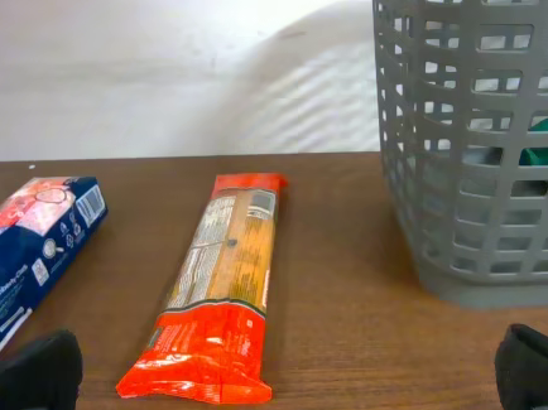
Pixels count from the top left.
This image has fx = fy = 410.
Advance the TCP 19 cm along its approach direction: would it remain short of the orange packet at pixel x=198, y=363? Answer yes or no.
No.
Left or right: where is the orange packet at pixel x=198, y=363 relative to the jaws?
left
